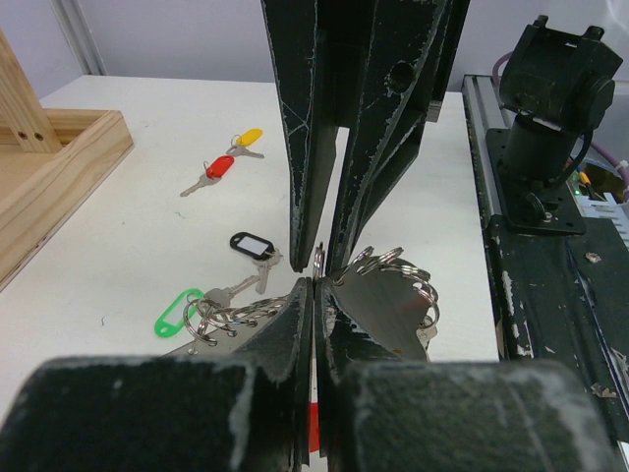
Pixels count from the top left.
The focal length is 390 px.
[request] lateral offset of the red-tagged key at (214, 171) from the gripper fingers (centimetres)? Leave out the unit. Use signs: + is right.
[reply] -12.2
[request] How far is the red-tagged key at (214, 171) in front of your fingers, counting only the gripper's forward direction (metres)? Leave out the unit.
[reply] 0.271
